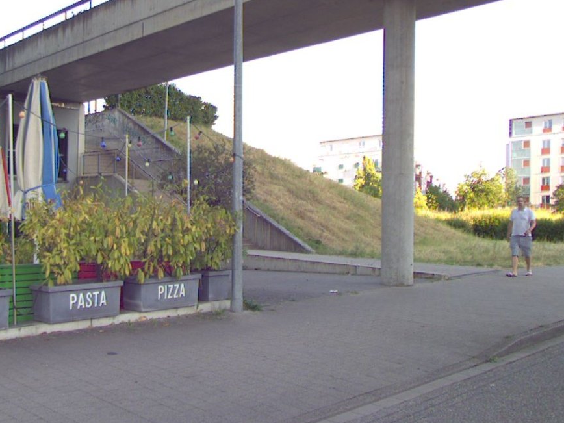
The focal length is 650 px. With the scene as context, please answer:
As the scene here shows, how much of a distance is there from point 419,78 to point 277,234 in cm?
904

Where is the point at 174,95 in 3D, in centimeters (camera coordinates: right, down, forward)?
(-498, -514, 2947)

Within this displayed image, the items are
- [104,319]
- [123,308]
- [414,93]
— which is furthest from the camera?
[414,93]

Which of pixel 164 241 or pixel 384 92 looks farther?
pixel 384 92

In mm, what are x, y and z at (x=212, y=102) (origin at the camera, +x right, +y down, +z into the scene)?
(-3483, -5170, 31804)

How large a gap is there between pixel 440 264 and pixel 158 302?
33.2 feet

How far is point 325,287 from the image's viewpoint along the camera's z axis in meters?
11.9

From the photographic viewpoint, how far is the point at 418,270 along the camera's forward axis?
573 inches

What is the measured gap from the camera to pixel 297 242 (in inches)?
811

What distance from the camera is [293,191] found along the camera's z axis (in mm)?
26909

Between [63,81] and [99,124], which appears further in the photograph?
[99,124]

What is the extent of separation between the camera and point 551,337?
8347 millimetres

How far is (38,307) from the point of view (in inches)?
282

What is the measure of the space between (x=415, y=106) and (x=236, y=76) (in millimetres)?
5098

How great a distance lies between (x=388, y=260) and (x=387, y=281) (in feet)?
1.23

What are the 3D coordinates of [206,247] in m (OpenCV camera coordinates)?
(-1.13, 0.52, 9.64)

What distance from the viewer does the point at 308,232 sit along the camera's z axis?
71.7 feet

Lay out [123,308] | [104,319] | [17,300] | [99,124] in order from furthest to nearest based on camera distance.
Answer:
1. [99,124]
2. [123,308]
3. [104,319]
4. [17,300]

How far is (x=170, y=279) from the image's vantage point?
26.8 feet

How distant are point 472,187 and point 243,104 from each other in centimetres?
6870

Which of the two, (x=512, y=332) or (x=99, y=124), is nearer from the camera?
(x=512, y=332)

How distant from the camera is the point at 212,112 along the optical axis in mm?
31731

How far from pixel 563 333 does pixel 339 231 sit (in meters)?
14.9
